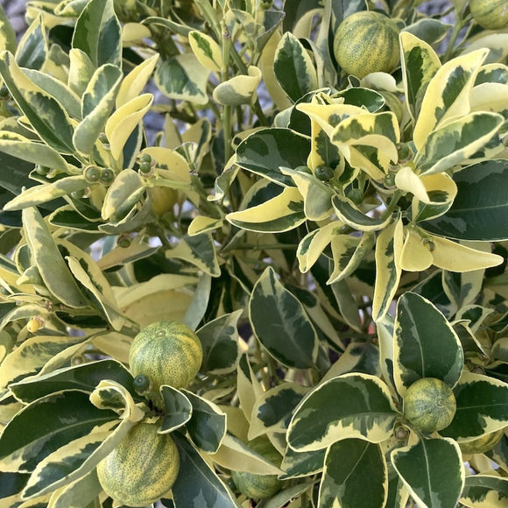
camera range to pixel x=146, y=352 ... 38.9 cm
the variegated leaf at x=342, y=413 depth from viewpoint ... 38.8 cm
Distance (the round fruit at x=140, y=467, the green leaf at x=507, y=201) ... 17.7 cm
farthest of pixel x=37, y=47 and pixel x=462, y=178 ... pixel x=37, y=47
